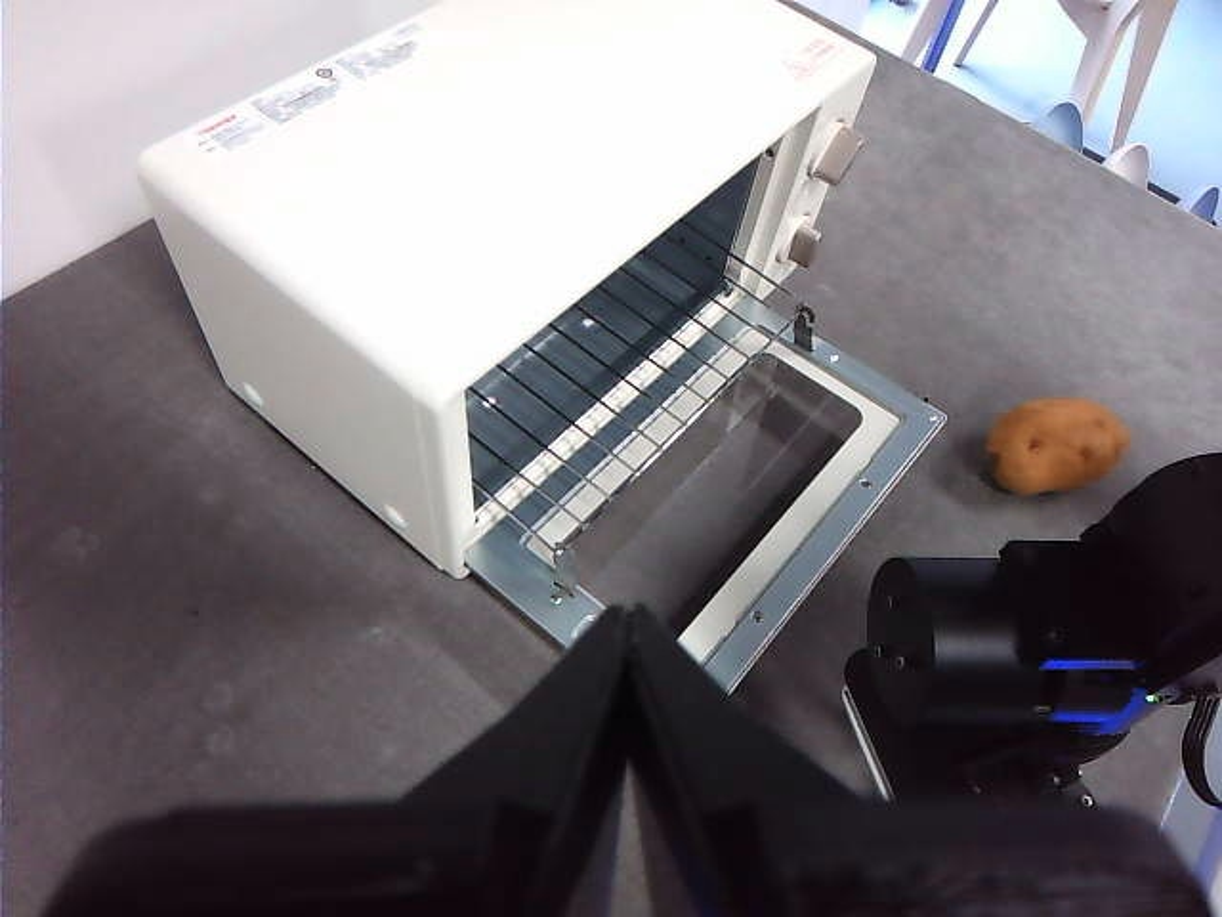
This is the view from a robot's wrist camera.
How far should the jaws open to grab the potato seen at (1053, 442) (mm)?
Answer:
about 62 millimetres
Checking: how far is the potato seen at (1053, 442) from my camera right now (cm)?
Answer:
about 56.7 centimetres
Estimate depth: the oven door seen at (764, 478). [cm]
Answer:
about 59.1 centimetres
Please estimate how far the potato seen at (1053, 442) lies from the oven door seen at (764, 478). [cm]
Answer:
about 18.6 centimetres
